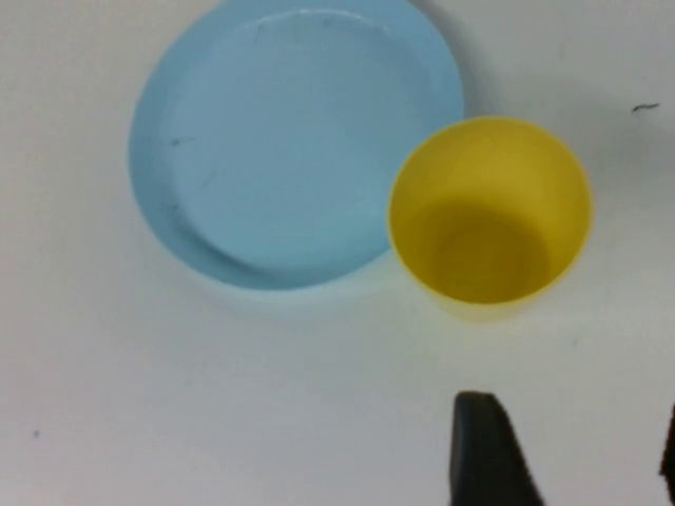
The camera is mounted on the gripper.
What is the depth value of point (355, 387), in cm? Round it. Leave out the unit. 33
how far away is the plate near (286, 138) from the camera in this shot
(in cm) Round it. Leave out the unit. 38
Tell me the distance from the viewpoint to point (358, 111). (in cm) Round it. Leave out the unit. 37
How far away does the cup near (487, 211) sit from the point where this was shot, in cm? Round it. Leave out the unit. 33
please estimate depth for point (78, 333)
(in cm) Round it. Leave out the unit. 37
How far into the scene is point (379, 213), counting from the camera, in cm? Round it. Leave out the unit. 35
What is the distance between the camera and point (161, 153), in cm? Round it. Leave out the unit. 39
How far into the scene is point (252, 466), counting from the camera, in cm? Round it. Leave out the unit. 33
